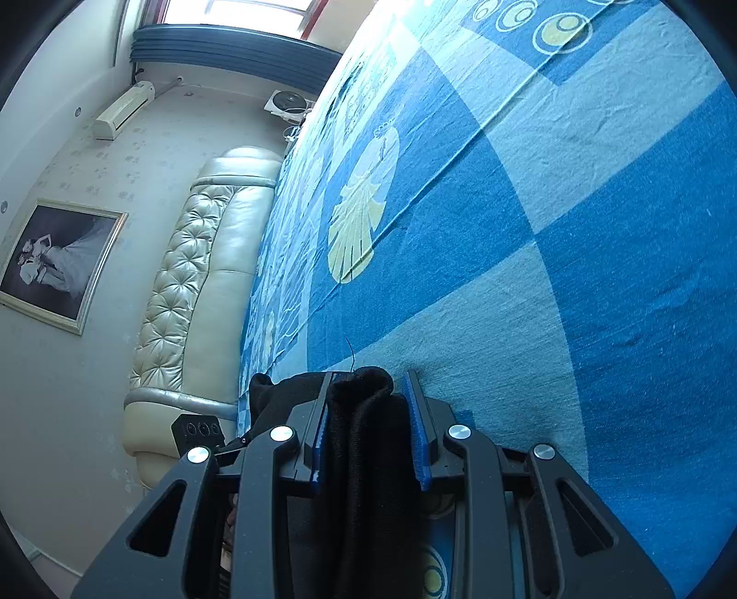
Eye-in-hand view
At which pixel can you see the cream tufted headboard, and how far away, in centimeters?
(198, 286), 114.9 centimetres
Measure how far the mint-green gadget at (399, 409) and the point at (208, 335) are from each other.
There isn't a mint-green gadget in this view.
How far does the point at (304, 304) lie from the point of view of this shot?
About 30.2 centimetres
